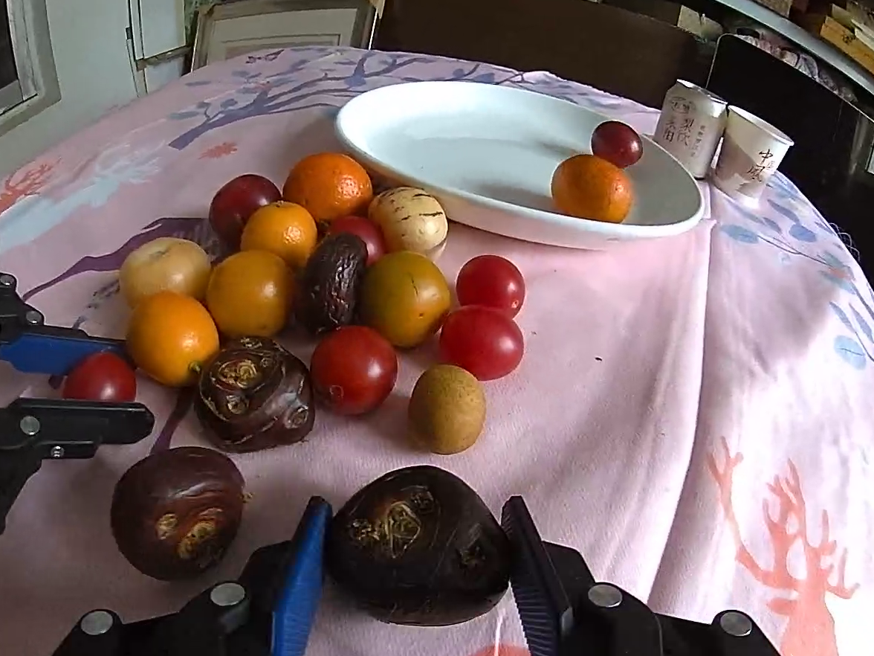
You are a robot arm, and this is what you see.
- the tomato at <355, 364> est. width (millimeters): 29
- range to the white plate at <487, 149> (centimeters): 31
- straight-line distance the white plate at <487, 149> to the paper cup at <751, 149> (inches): 10
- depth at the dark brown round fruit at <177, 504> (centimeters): 10
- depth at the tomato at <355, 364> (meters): 0.15
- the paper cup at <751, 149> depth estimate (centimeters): 29
